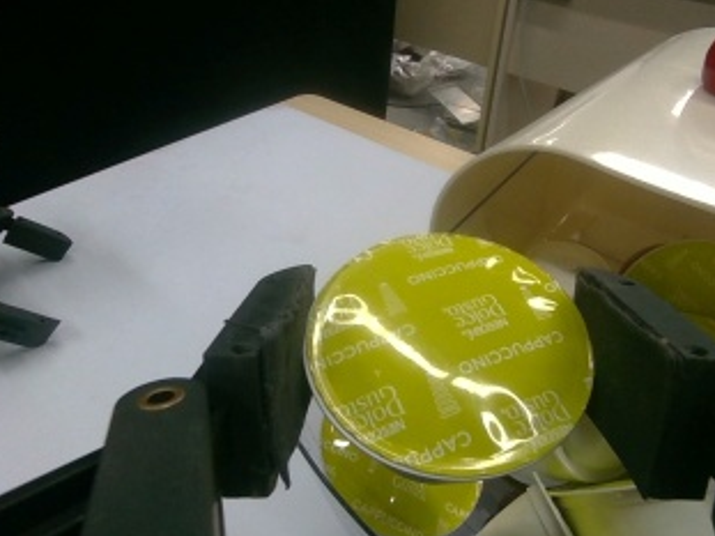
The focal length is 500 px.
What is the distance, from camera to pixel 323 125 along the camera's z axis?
1.980 feet

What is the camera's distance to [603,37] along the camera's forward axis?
1437 mm

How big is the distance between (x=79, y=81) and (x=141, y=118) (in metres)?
0.123

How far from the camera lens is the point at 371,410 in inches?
2.90

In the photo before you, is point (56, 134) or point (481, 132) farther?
point (481, 132)

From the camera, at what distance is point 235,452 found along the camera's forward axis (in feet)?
0.236

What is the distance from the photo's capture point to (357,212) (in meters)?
0.468

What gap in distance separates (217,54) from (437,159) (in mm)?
686

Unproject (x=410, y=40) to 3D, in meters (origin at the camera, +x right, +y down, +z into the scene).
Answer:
(0.202, -0.859, 1.868)

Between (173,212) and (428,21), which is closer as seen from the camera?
(173,212)

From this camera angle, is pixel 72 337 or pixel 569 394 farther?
pixel 72 337

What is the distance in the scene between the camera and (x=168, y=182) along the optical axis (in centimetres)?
50.6

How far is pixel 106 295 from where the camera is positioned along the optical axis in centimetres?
38.9

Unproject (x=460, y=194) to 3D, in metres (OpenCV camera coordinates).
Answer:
(0.035, -0.024, 0.164)

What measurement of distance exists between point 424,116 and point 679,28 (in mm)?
997

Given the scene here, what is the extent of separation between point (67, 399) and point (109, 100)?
2.493ft

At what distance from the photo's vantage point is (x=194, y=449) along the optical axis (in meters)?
0.057

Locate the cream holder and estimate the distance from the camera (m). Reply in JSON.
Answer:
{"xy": [713, 152], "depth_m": 0.121}
